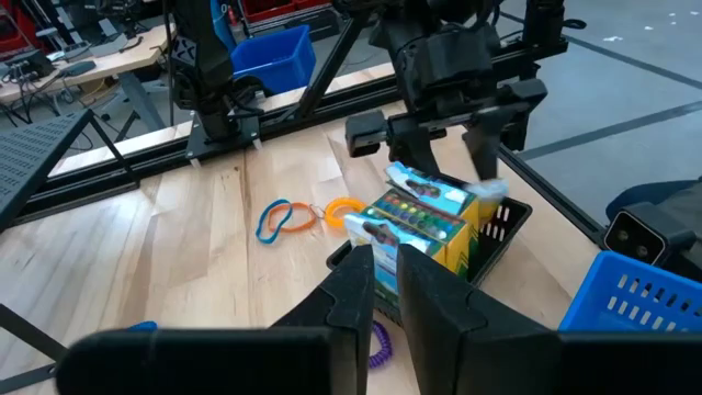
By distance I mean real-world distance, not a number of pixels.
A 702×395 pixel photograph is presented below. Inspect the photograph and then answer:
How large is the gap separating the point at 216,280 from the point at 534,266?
325 millimetres

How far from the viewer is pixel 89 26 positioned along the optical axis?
2.53 m

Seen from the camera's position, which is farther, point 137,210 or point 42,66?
point 42,66

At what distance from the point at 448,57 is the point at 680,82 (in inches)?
98.27

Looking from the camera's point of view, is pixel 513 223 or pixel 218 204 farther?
pixel 218 204

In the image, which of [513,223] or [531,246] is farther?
[531,246]

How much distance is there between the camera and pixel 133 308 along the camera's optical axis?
0.38 metres

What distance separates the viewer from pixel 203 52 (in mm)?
494

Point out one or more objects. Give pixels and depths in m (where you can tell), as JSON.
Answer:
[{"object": "crayon boxes", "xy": [422, 214], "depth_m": 0.258}, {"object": "black tray", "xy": [507, 224]}]

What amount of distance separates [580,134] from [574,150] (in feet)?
0.51

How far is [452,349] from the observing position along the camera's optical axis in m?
0.06

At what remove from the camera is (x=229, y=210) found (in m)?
0.48

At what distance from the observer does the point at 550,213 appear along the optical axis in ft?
1.22

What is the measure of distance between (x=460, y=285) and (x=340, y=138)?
50.7 cm

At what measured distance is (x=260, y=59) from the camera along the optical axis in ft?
6.60

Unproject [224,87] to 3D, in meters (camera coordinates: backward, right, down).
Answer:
(-0.556, -0.204, -0.179)

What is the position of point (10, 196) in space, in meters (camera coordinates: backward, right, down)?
(-0.332, -0.325, -0.004)

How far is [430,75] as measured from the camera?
0.910ft
